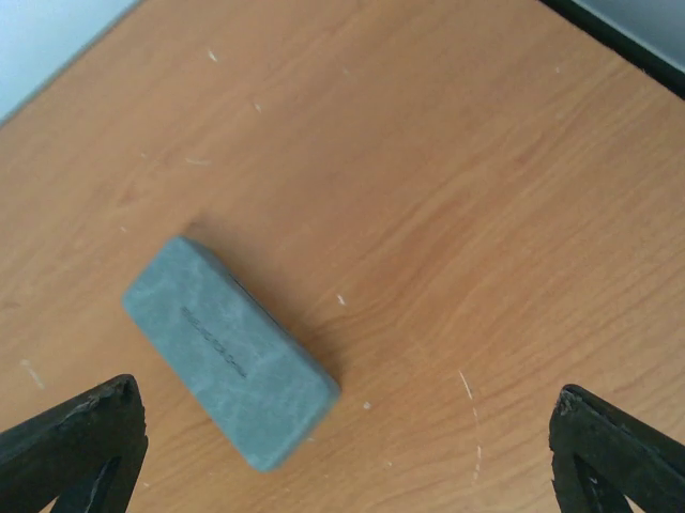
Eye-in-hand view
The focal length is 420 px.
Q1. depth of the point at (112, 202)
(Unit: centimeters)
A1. 36.6cm, roughly.

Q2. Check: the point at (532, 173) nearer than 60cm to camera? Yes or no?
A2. yes

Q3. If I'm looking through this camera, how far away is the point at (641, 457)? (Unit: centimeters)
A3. Looks like 6.6cm.

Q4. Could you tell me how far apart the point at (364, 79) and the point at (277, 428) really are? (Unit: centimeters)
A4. roughly 25.4cm

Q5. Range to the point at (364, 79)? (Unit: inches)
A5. About 12.7in.

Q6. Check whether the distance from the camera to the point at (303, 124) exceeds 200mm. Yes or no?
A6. yes

